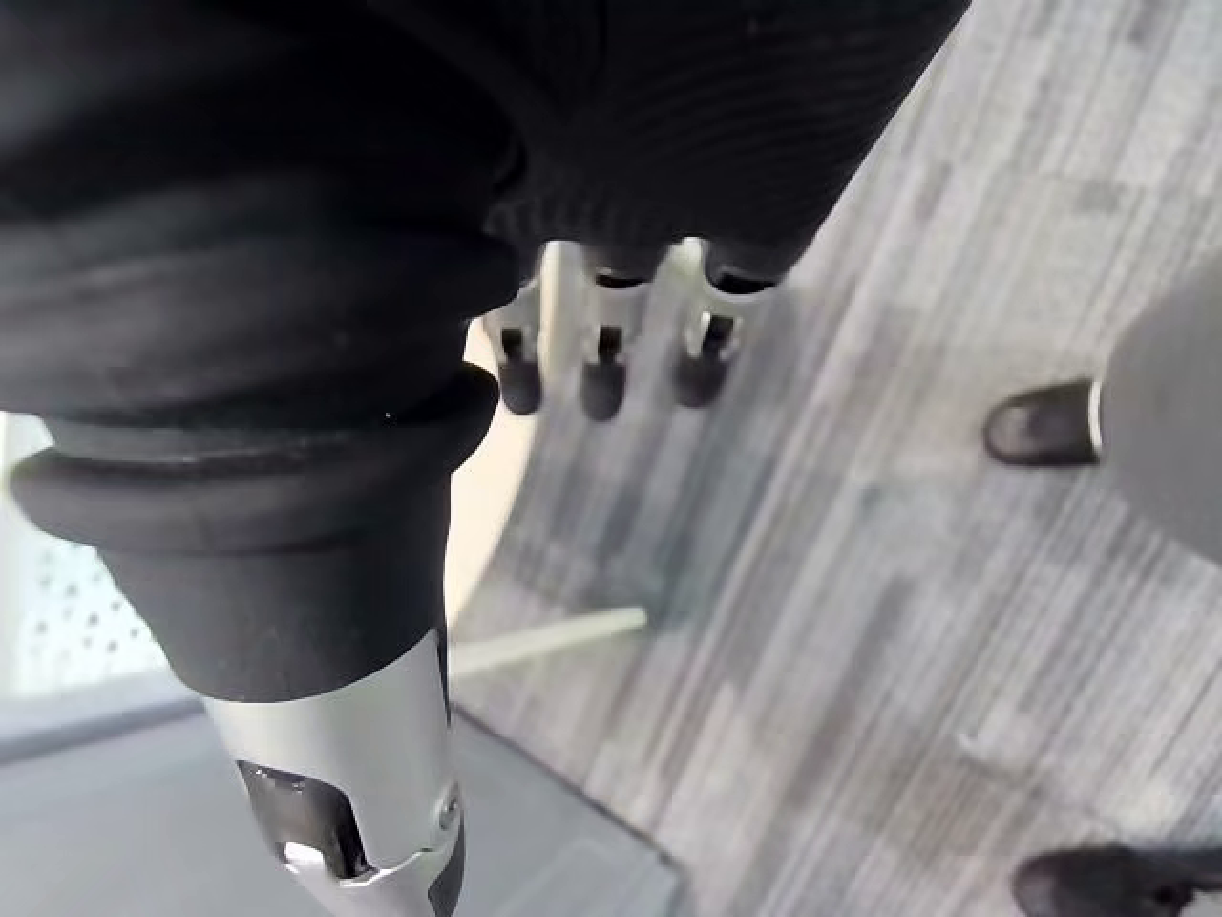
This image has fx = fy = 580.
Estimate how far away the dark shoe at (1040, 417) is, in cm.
49.1
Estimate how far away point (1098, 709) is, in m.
0.500
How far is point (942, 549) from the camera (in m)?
0.554
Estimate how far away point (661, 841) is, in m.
0.636
